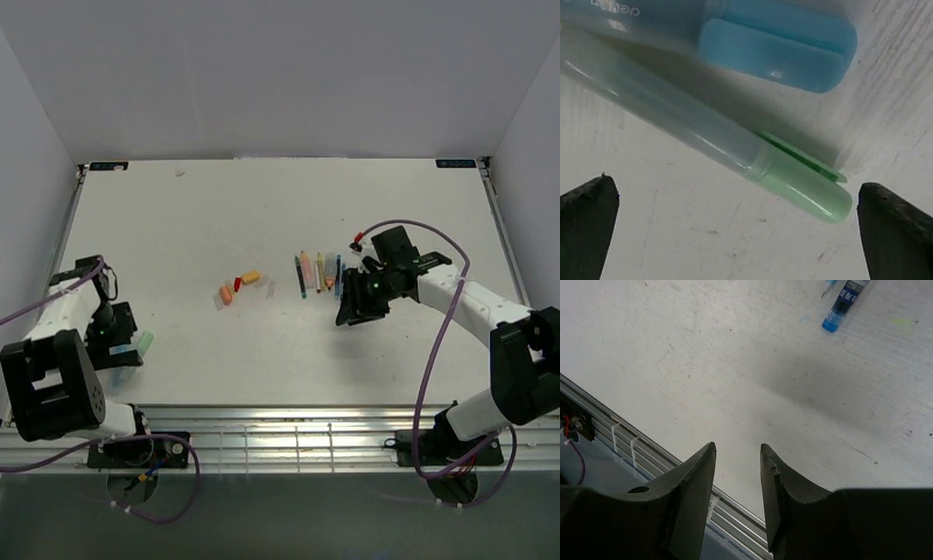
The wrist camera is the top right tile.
Prompt: Looking at this photo, what's the depth of the blue cap seen at (777, 49)?
(1) 124 mm
(2) 71 mm
(3) 40 mm
Response: (1)

Prompt: how far away is the green cap seen at (807, 189) from the camera in this shot
(1) 241 mm
(2) 160 mm
Response: (2)

Prompt: What's the distance to the spot at pixel (632, 138) from the camera position?
(1) 192 mm
(2) 137 mm
Response: (1)

Prompt: What's farther from the viewpoint: the spot at pixel (754, 100) or the spot at pixel (740, 64)?
(1) the spot at pixel (754, 100)
(2) the spot at pixel (740, 64)
Response: (1)

Prompt: Could you estimate how far the green highlighter seen at (671, 114) is from the camera?
(1) 144 mm
(2) 103 mm
Response: (1)

Prompt: Can you tell how far the spot at pixel (617, 43) is from the camera?
(1) 412 mm
(2) 149 mm
(3) 293 mm
(4) 209 mm
Response: (2)

Prompt: Is it the spot at pixel (855, 60) or the spot at pixel (659, 47) that's farther from the camera?
(1) the spot at pixel (659, 47)
(2) the spot at pixel (855, 60)
Response: (2)

Prompt: Could you estimate how far the spot at pixel (577, 250) is from the camera?
(1) 126 mm
(2) 61 mm
Response: (1)

